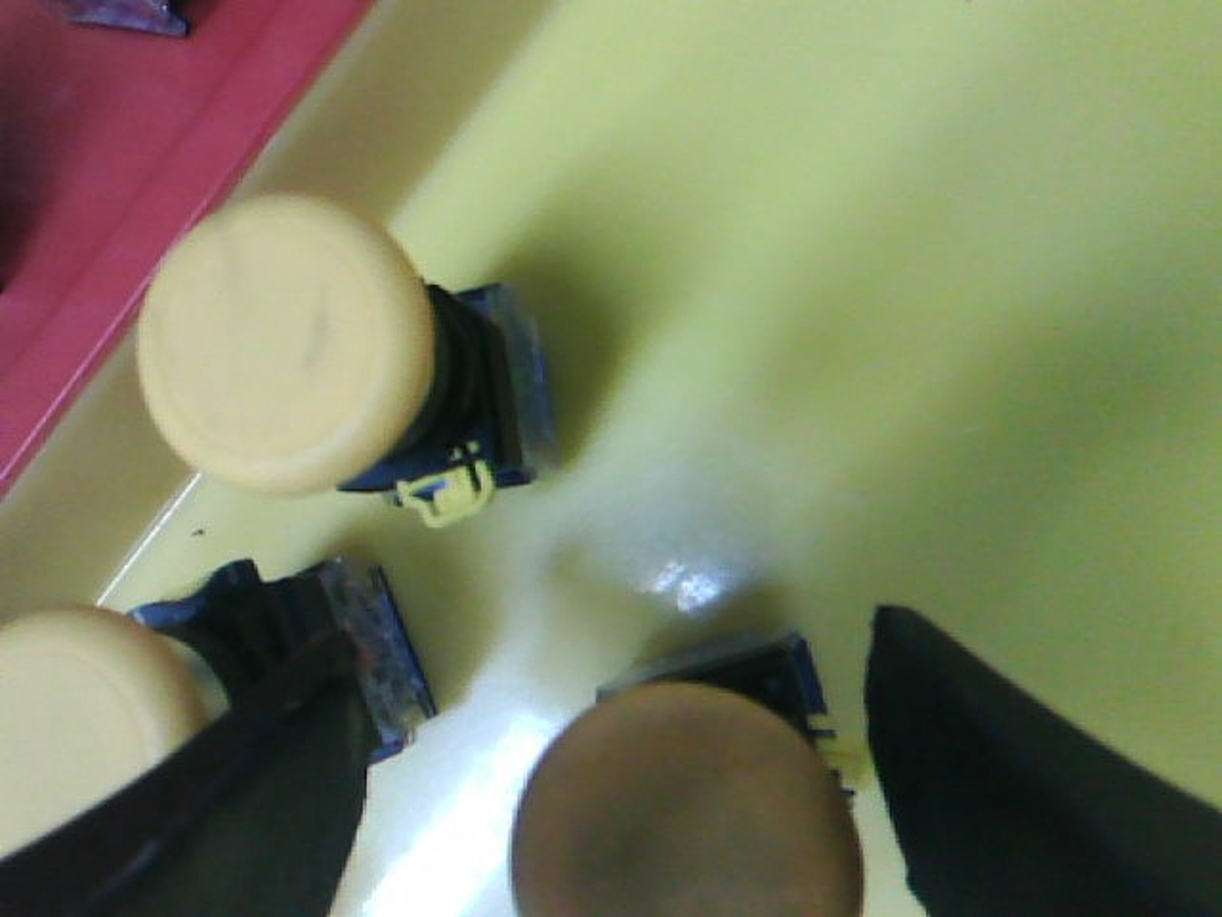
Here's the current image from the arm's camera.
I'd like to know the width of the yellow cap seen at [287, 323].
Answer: 3.7 centimetres
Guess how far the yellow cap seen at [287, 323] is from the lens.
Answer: 11.5 centimetres
